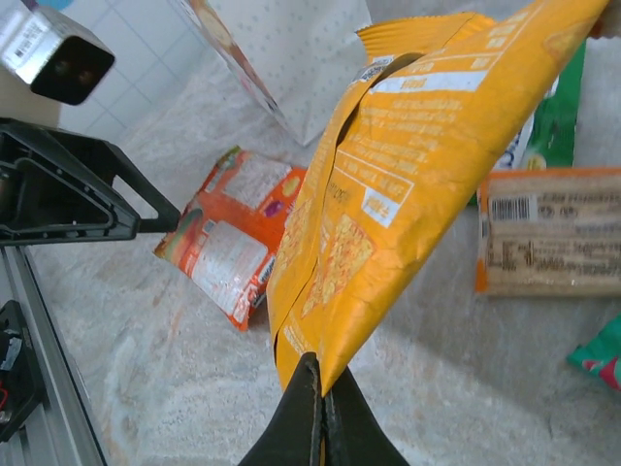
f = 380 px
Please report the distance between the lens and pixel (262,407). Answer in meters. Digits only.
0.241
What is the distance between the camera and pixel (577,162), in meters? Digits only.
0.228
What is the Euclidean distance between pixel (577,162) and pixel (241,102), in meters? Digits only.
0.386
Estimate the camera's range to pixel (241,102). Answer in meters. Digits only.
0.489
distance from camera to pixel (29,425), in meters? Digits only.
0.343
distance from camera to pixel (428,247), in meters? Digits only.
0.068
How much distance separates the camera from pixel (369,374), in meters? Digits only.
0.220
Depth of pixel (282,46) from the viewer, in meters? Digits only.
0.304
